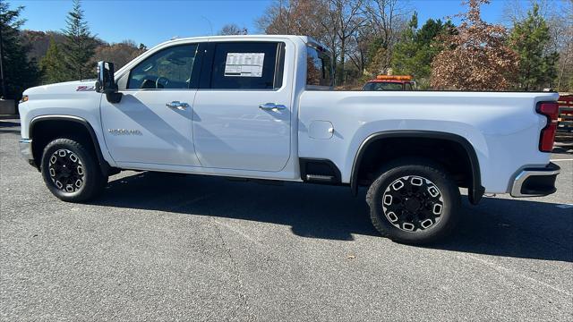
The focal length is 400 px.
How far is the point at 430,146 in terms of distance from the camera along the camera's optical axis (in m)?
4.03

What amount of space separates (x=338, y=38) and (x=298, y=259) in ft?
137

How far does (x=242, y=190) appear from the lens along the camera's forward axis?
20.0 feet

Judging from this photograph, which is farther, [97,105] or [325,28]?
[325,28]

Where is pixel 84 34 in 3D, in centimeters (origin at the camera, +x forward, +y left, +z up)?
(3241, 1641, 1030)

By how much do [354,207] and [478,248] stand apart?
1687mm

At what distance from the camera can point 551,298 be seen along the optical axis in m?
3.03

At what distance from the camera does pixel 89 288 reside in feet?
9.97

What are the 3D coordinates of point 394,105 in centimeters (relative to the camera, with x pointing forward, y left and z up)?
(379, -102, 52)

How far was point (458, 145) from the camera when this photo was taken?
3736mm

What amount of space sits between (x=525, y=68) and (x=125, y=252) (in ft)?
73.0

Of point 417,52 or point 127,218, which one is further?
point 417,52

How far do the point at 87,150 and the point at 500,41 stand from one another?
13152 mm

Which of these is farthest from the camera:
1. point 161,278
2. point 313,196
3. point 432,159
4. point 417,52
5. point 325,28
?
point 325,28

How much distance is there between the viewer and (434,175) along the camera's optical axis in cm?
381

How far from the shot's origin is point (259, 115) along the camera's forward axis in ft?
13.8

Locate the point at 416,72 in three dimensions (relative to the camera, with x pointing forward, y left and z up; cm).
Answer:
(2512, -821, 556)

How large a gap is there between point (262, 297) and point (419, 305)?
1.15 m

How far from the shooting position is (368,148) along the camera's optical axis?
158 inches

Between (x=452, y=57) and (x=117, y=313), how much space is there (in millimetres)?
13259

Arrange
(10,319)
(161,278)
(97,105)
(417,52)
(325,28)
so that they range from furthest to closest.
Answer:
1. (325,28)
2. (417,52)
3. (97,105)
4. (161,278)
5. (10,319)

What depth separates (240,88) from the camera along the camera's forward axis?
4332 mm

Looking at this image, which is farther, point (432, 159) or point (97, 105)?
point (97, 105)
